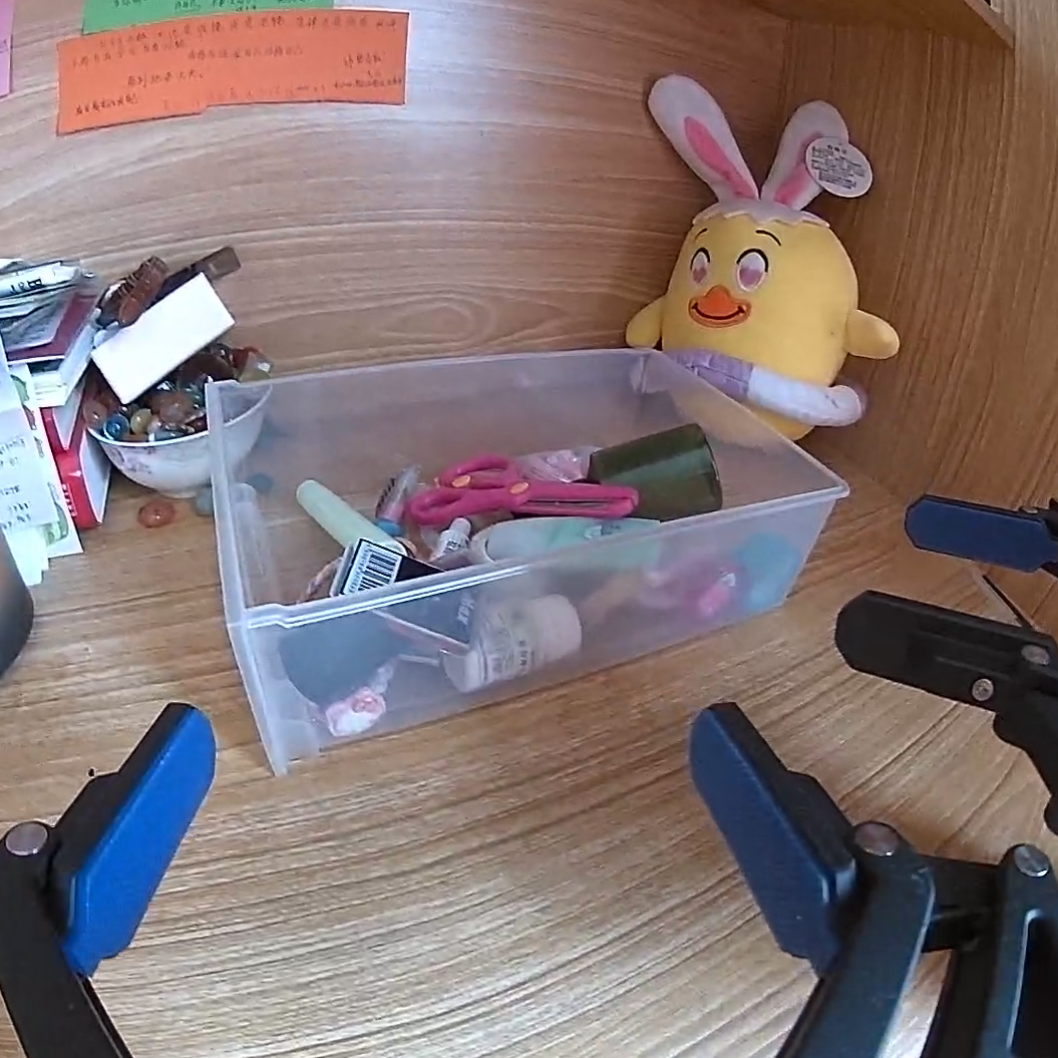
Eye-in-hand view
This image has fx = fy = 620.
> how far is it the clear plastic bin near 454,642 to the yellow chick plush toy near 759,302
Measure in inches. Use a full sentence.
In the real scene, the clear plastic bin near 454,642 and the yellow chick plush toy near 759,302 are separated by 11.8 in, point to point.
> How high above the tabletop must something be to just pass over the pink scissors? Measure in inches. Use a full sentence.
Measured up from the tabletop, the highest point of the pink scissors is at 2.5 in.
